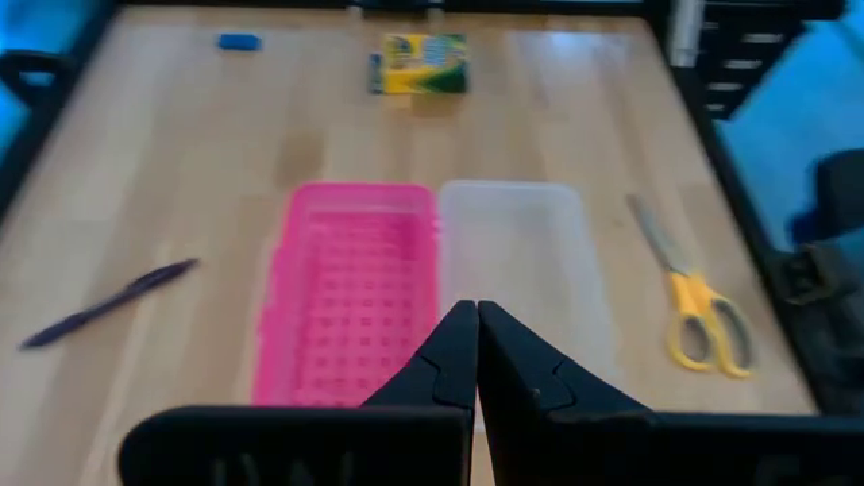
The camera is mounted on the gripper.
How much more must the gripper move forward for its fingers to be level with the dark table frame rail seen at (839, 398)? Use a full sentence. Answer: The dark table frame rail seen at (839, 398) lies ahead of the gripper tips, along the gripper axis, by 20.1 centimeters.
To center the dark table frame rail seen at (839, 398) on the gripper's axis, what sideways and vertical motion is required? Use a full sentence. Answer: Aiming the tool tip at the dark table frame rail seen at (839, 398) without moving forward requires 32.5 centimeters right and 18.7 centimeters down.
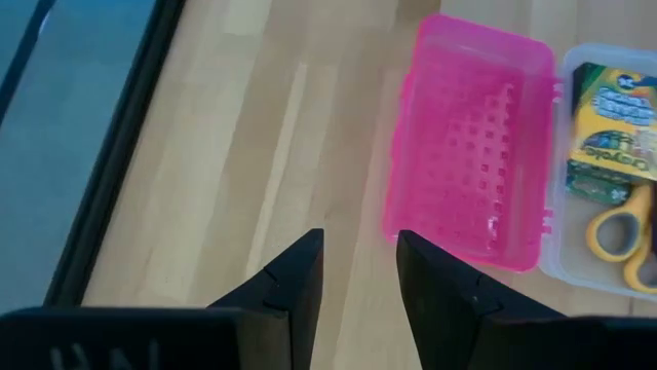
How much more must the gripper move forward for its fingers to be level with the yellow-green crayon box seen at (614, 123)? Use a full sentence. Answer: The yellow-green crayon box seen at (614, 123) lies ahead of the gripper tips, along the gripper axis, by 19.1 centimeters.
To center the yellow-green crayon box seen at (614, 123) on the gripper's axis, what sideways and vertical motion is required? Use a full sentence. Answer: Aiming the tool tip at the yellow-green crayon box seen at (614, 123) without moving forward requires 23.4 centimeters right and 1.1 centimeters up.
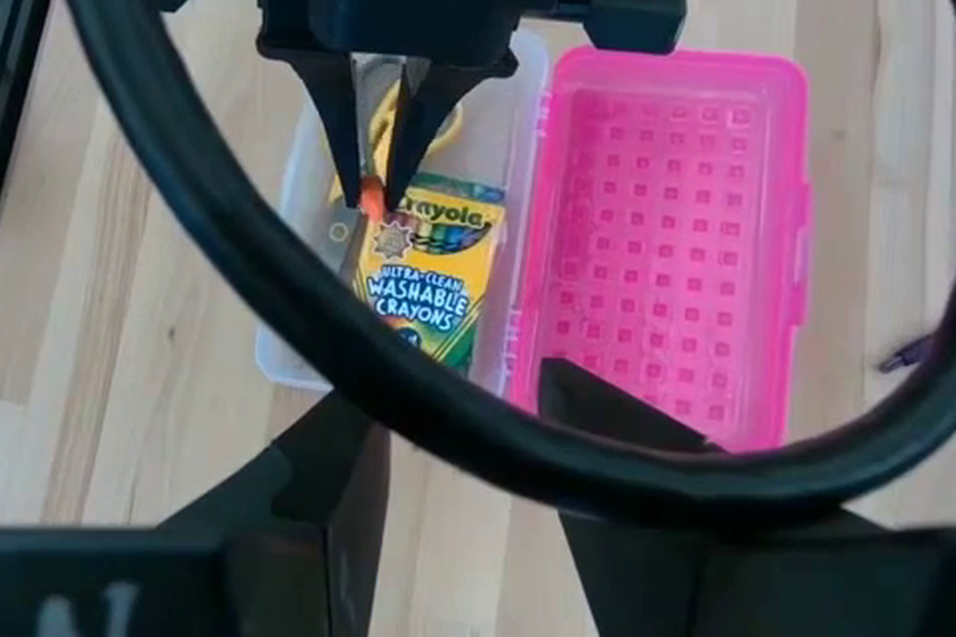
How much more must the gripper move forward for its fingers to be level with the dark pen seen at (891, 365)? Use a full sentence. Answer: The dark pen seen at (891, 365) lies ahead of the gripper tips, along the gripper axis, by 22.7 centimeters.
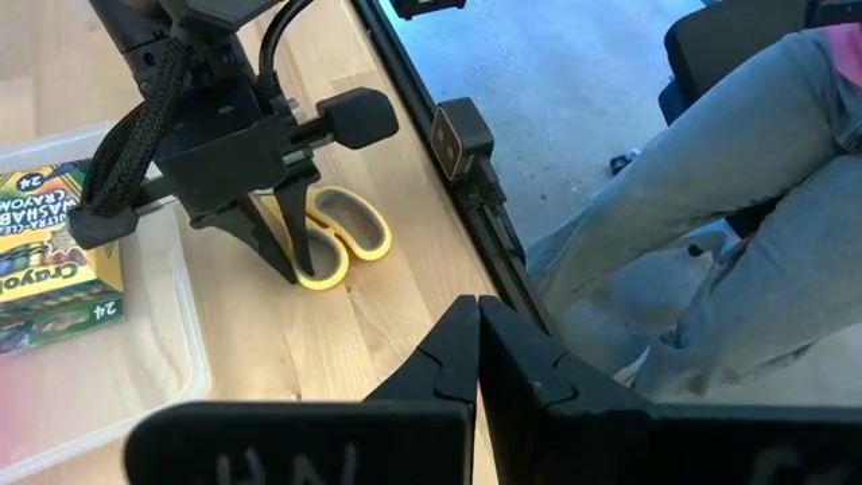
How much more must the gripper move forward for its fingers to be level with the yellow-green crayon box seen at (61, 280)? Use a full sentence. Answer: The yellow-green crayon box seen at (61, 280) lies ahead of the gripper tips, along the gripper axis, by 14.0 centimeters.
